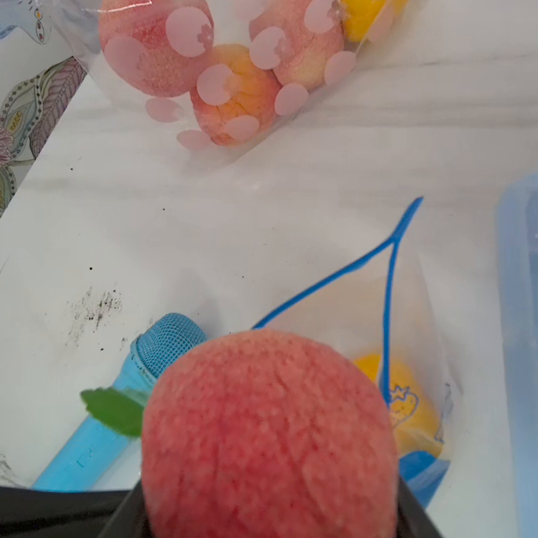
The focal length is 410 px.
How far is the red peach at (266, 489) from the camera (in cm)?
7.4
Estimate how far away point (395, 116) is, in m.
0.284
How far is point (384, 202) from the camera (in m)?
0.274
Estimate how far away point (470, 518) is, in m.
0.218
